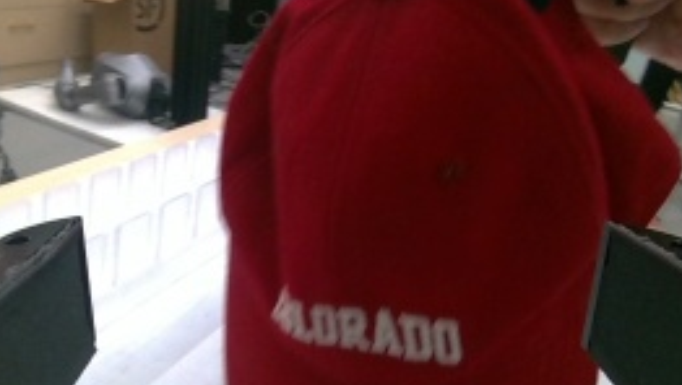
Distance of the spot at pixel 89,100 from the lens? 98.8 in
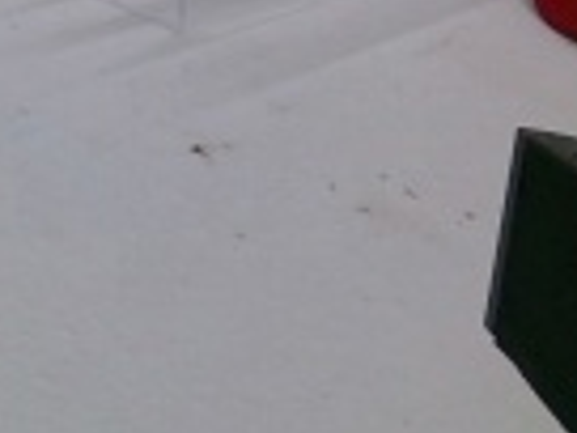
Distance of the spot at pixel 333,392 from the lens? 7.8 in
